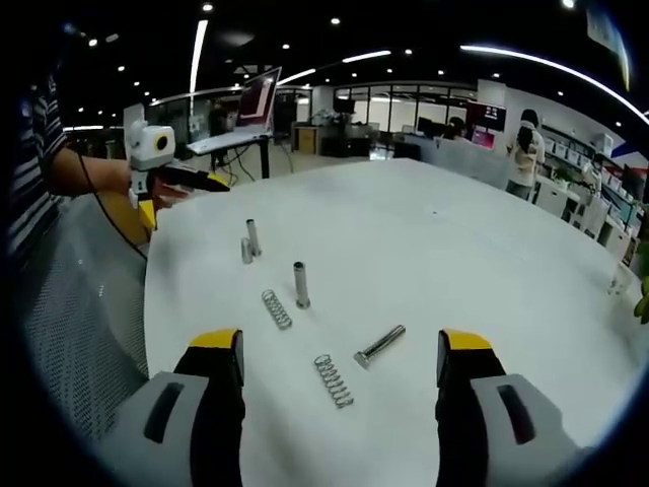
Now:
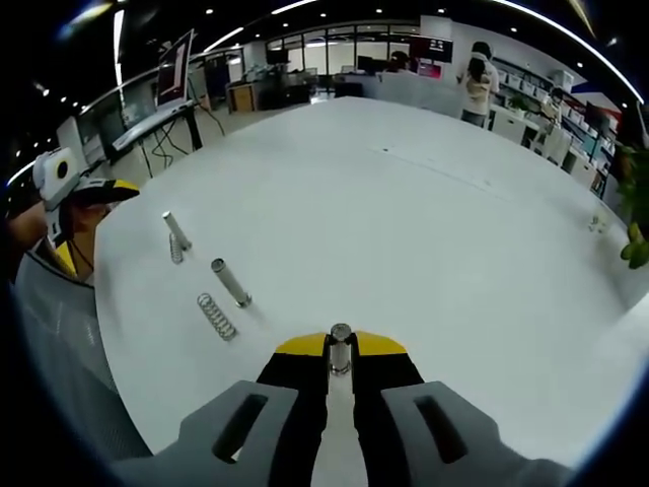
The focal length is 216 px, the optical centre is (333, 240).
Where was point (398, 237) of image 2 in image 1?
[436, 281]
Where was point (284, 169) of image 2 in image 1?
[348, 214]
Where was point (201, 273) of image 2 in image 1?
[266, 276]
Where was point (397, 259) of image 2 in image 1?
[433, 297]
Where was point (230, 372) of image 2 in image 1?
[278, 354]
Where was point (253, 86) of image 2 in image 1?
[317, 130]
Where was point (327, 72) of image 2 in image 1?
[388, 129]
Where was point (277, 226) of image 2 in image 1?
[340, 256]
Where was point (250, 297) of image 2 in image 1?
[309, 302]
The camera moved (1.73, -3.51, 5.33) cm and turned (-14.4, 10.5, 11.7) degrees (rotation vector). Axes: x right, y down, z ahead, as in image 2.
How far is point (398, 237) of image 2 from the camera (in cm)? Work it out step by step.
Same point in image 1: (436, 281)
Lens distortion: too large to triangulate
Depth ≈ 23.7 cm
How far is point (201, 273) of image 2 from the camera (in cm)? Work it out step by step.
Same point in image 1: (266, 276)
Lens distortion: too large to triangulate
Depth ≈ 20.9 cm
